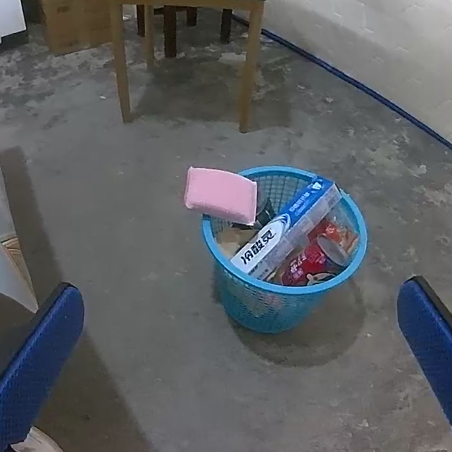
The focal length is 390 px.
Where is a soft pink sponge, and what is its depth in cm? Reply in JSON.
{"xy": [226, 195], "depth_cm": 58.1}
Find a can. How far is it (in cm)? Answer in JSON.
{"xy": [321, 261], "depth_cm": 53.0}
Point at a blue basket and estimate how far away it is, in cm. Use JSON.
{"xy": [261, 306], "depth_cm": 56.7}
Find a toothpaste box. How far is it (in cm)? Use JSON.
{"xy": [285, 232], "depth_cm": 57.8}
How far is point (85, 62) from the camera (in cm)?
138.1
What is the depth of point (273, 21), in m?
1.607
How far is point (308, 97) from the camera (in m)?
1.289
